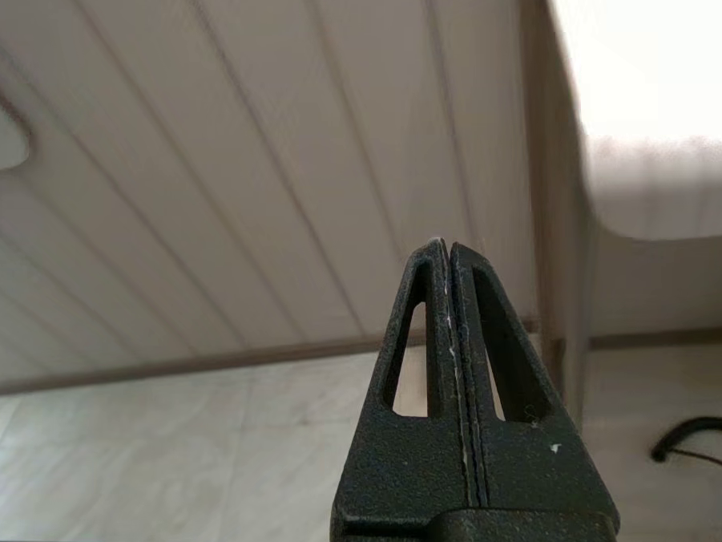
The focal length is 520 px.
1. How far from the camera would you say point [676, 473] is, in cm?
About 80.2 cm.
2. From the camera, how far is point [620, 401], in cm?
The depth is 89.0 cm.
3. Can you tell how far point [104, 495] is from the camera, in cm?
113.3 cm.
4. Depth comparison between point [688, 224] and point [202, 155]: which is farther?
Point [202, 155] lies farther out.
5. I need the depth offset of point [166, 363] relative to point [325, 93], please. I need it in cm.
Point [166, 363] sits 64.4 cm further back.
